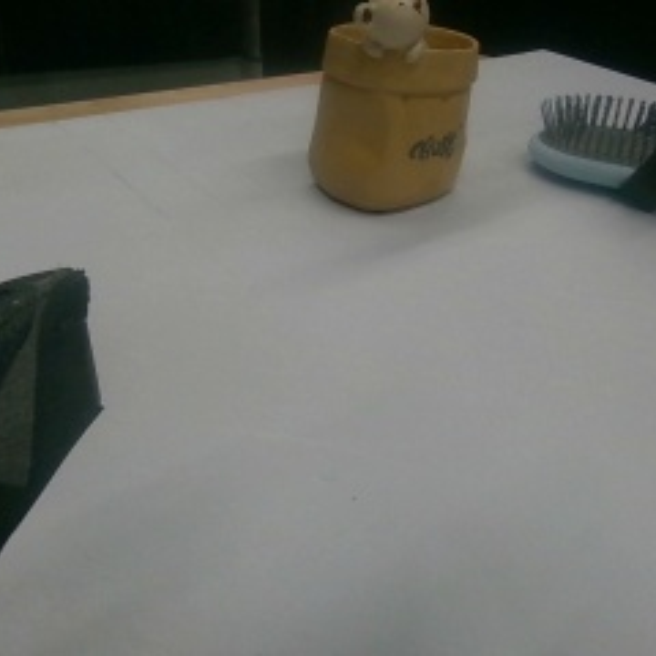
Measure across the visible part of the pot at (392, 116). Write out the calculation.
Physical span ≈ 7.4 cm
Edges: (320, 94), (466, 116)
Apparent span = √((466 - 320)² + (116 - 94)²) = 148 px
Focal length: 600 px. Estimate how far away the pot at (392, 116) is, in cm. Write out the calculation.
Depth = focal length × physical span / apparent span = 600 × 7.4 / 148 = 30.0 cm
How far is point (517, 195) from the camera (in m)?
0.341
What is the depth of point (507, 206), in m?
0.328
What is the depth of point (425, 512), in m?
0.160
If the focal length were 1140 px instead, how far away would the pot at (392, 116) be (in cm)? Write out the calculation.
Depth = focal length × physical span / apparent span = 1140 × 7.4 / 148 = 57.0 cm
